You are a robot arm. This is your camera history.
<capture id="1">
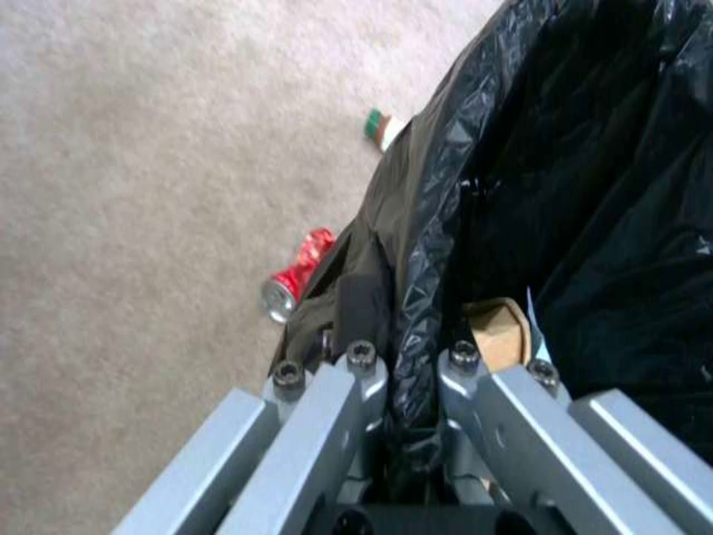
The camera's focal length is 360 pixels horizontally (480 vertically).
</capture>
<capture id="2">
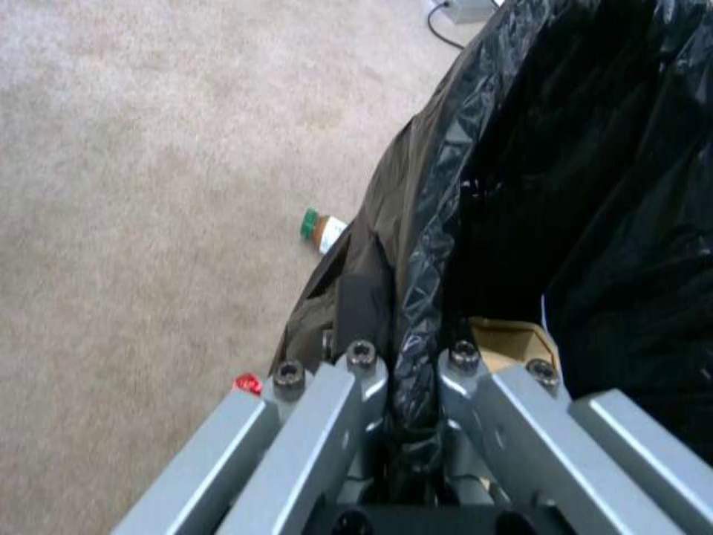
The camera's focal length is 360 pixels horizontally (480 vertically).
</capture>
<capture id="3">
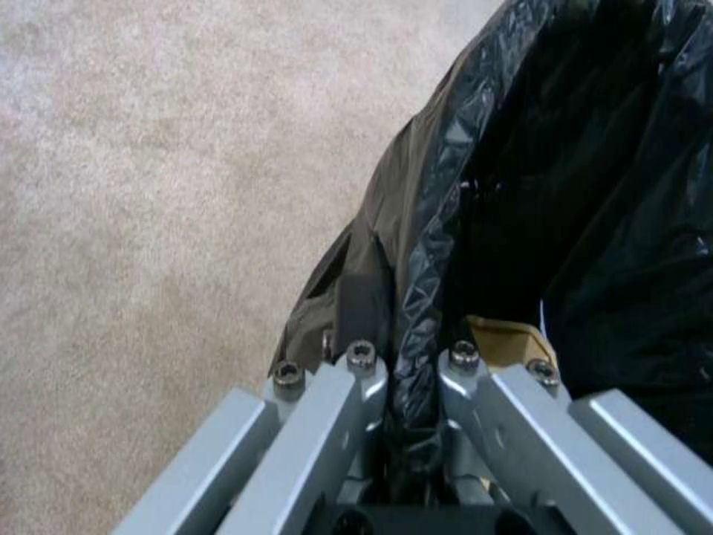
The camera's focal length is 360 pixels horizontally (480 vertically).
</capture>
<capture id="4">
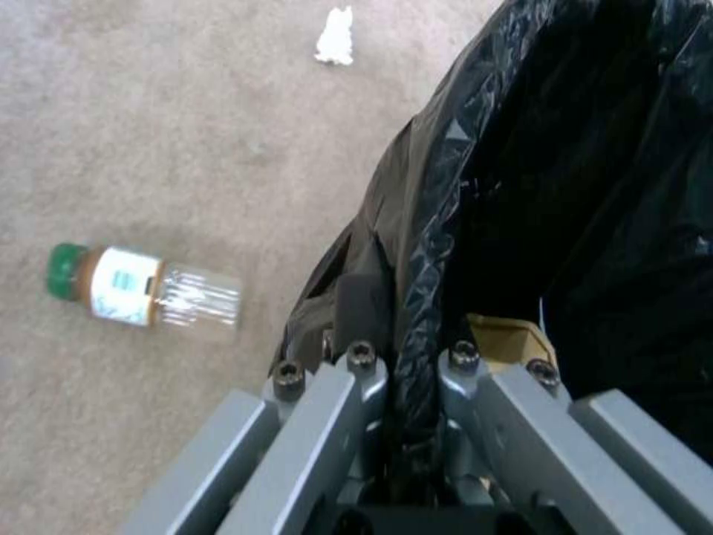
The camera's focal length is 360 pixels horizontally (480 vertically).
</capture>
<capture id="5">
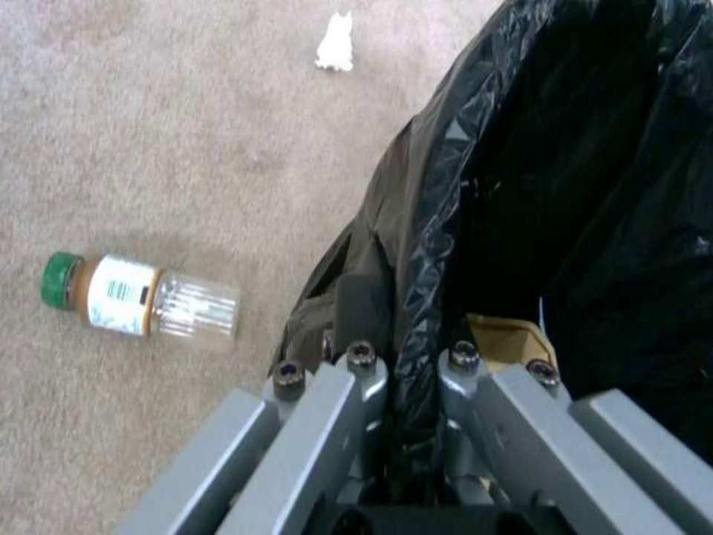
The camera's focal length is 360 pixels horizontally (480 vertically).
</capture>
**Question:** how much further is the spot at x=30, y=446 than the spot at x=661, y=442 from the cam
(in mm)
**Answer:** 234 mm

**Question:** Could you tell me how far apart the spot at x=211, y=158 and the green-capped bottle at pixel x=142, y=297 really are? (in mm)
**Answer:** 171 mm

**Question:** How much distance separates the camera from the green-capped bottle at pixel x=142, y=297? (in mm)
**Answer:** 324 mm

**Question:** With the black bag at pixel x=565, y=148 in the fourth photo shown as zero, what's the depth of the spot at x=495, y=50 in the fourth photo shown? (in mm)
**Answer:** -73 mm

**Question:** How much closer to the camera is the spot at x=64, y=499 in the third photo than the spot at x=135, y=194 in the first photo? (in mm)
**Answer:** 145 mm

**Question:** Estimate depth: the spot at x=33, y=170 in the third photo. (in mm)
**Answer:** 490 mm

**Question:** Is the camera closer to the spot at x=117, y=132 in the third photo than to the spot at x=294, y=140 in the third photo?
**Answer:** yes

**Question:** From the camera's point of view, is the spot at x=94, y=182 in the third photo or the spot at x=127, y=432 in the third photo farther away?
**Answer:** the spot at x=94, y=182 in the third photo

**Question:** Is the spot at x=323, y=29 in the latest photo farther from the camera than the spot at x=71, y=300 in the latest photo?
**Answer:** yes

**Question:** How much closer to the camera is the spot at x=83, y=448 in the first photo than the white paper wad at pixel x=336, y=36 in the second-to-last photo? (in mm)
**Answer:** 172 mm

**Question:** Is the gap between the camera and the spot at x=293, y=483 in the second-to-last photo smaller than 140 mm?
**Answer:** yes

